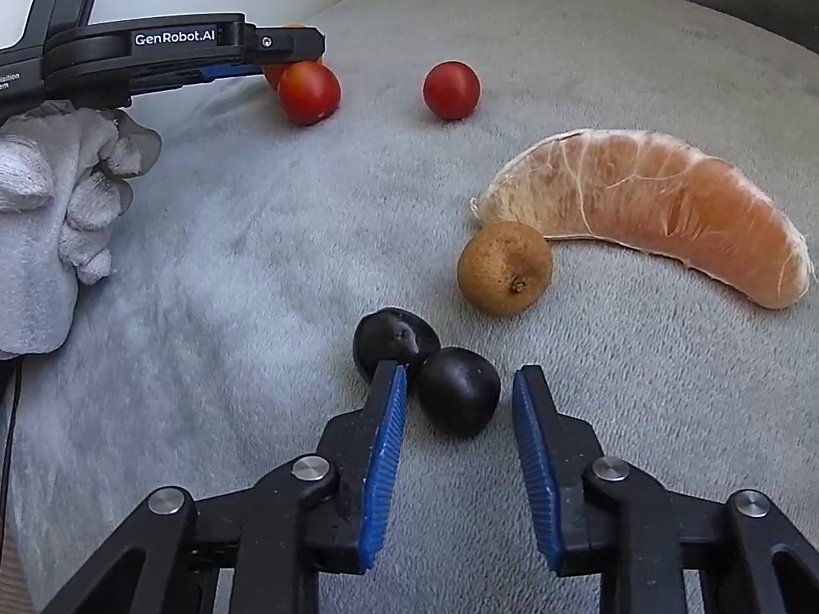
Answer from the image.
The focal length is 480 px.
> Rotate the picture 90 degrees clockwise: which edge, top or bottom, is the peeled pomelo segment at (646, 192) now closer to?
bottom
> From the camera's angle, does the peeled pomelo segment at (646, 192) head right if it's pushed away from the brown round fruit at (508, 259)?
yes
